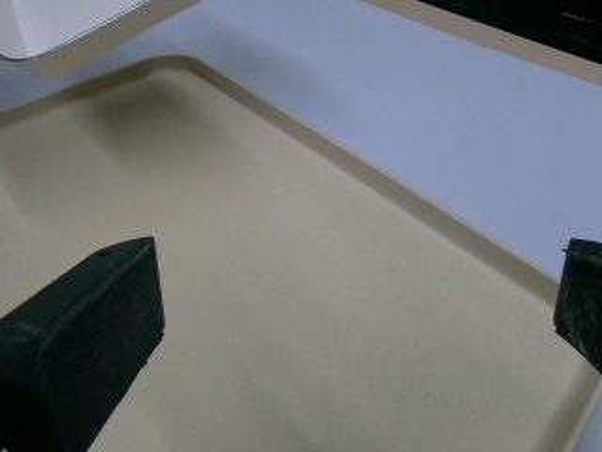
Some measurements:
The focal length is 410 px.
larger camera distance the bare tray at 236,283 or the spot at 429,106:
The spot at 429,106
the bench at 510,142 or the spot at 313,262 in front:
The spot at 313,262
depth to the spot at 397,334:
18.8 centimetres
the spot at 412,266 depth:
21.4 centimetres
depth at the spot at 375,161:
27.4 centimetres
